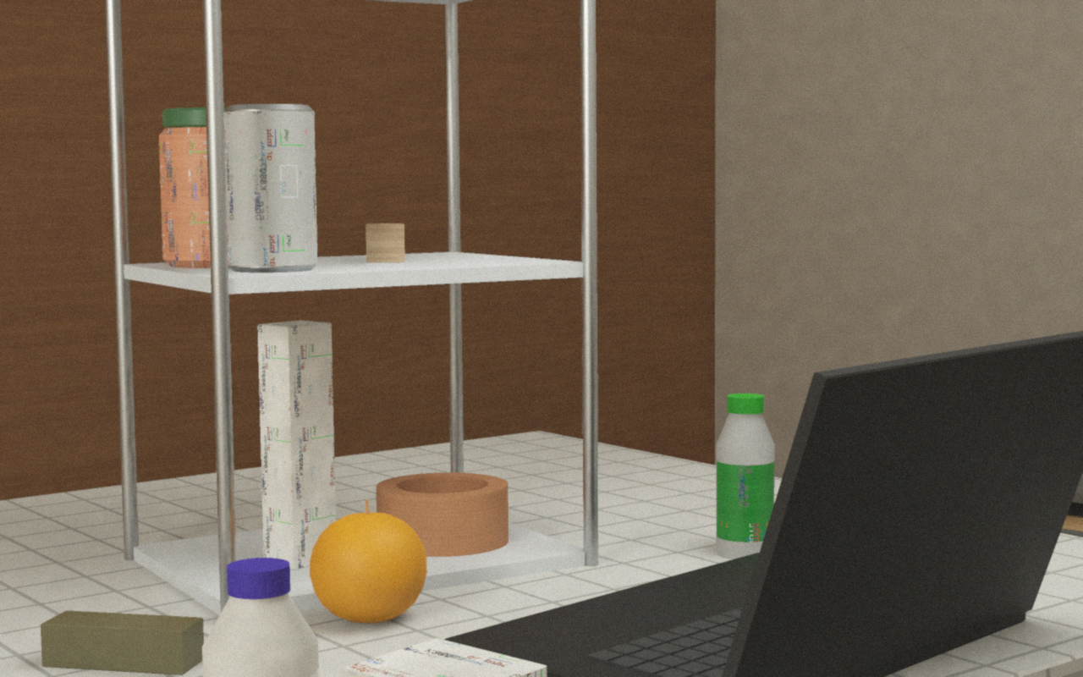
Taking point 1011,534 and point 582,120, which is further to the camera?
point 582,120

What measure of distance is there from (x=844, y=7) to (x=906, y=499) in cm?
424.6

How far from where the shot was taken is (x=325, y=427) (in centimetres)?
127.6

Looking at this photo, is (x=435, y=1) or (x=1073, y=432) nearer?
(x=1073, y=432)

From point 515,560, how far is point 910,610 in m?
0.373

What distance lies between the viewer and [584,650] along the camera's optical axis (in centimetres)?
104.1

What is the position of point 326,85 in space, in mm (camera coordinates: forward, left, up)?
(4256, 560, 659)

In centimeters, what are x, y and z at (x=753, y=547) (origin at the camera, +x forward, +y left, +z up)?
(132.7, -17.2, -16.9)

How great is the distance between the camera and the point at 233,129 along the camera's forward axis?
118.8 centimetres

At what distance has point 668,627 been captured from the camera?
109.1 centimetres

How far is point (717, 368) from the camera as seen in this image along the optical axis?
5451 millimetres

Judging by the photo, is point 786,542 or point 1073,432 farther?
point 1073,432

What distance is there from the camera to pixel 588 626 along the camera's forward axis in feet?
3.592

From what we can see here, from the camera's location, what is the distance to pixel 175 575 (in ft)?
4.121

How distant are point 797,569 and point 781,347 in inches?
173.66

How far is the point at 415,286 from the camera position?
14.816ft

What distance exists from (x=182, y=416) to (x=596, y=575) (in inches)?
113.58
